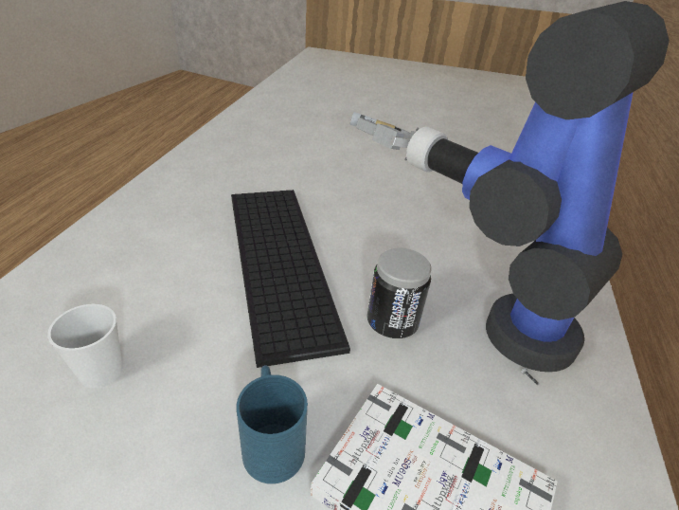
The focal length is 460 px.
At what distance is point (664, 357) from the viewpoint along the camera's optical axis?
909 millimetres

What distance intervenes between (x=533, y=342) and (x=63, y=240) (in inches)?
30.78

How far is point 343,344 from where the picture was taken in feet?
2.072

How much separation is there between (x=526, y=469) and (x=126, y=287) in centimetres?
60.5

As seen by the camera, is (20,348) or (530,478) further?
(20,348)

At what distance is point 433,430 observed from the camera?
52.4 cm

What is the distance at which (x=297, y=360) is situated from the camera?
616 mm

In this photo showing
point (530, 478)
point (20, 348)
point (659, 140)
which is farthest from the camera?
point (659, 140)

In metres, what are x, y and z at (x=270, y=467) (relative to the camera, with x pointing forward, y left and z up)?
(0.466, 0.072, -0.220)

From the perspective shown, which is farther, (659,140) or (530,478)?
(659,140)

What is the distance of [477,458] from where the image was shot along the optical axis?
19.77 inches

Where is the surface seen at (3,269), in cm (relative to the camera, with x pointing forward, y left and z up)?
(188.0, 142.1, -6.2)

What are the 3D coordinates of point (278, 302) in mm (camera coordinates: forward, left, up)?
(686, 92, -72)

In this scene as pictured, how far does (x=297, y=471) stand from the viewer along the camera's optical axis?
50.0 centimetres

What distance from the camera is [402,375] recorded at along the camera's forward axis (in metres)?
0.615

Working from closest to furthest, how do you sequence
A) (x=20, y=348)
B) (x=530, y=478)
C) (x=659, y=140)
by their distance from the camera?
(x=530, y=478), (x=20, y=348), (x=659, y=140)

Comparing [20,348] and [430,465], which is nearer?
[430,465]

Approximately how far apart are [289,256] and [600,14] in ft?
1.718

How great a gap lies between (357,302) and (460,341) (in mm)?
165

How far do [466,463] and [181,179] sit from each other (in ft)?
2.574

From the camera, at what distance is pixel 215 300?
2.298ft

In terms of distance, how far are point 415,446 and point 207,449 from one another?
0.769 feet

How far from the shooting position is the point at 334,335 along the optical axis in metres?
0.640
